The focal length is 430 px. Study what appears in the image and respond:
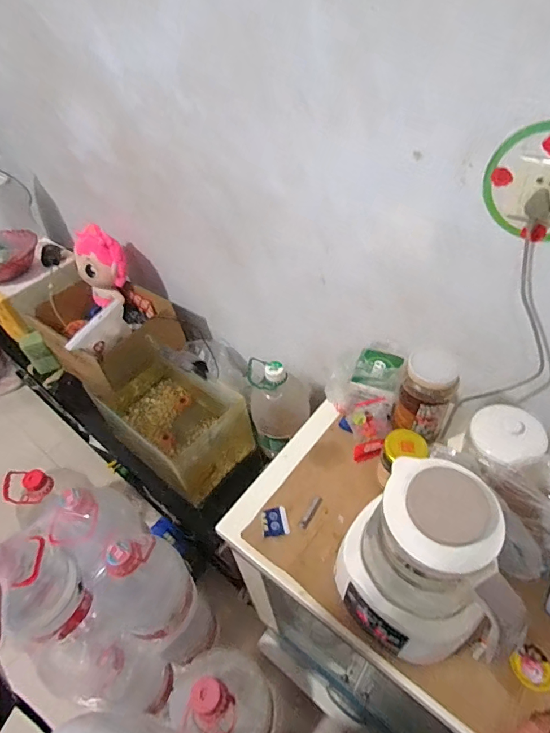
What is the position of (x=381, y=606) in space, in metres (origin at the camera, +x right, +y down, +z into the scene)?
(0.117, 0.263, 0.467)

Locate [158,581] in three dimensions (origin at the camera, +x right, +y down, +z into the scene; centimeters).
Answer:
(-24.9, 46.1, 91.5)

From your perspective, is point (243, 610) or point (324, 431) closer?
point (324, 431)

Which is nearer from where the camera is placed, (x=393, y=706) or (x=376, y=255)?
(x=376, y=255)

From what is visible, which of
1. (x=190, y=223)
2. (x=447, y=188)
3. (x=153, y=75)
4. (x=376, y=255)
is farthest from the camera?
(x=190, y=223)

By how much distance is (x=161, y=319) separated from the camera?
129.8 centimetres

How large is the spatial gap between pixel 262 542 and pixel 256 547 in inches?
0.42

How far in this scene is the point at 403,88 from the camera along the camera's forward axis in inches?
25.04

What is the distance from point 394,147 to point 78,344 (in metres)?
0.949

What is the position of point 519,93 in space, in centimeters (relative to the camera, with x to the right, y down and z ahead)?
(31.4, -35.1, 54.8)

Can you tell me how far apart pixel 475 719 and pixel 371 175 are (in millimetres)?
789

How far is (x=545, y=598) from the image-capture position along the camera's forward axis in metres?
0.541

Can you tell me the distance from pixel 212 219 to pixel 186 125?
22.9 cm

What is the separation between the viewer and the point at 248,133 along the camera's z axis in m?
0.865

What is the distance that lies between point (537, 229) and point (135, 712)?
3.696 ft

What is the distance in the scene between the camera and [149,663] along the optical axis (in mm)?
884

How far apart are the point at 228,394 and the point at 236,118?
24.12 inches

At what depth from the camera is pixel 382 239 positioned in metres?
0.814

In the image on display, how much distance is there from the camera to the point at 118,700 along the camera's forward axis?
0.821 m

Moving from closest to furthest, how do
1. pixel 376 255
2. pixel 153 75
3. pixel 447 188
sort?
1. pixel 447 188
2. pixel 376 255
3. pixel 153 75

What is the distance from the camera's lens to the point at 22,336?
4.747 feet

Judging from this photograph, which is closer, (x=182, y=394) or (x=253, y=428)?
(x=253, y=428)

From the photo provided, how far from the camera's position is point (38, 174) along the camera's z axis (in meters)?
1.522
